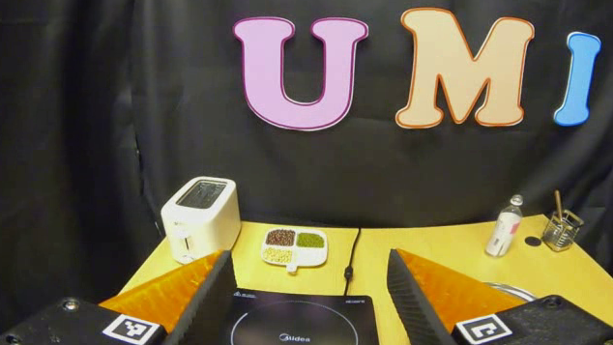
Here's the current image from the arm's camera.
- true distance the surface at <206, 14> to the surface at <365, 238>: 74.3cm
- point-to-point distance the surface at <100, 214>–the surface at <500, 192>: 107.4cm
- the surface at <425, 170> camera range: 72.7cm
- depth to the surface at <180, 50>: 66.0cm
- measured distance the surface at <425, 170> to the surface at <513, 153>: 25.4cm
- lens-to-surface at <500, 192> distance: 73.2cm
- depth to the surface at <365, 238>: 76.8cm
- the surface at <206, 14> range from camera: 62.0cm
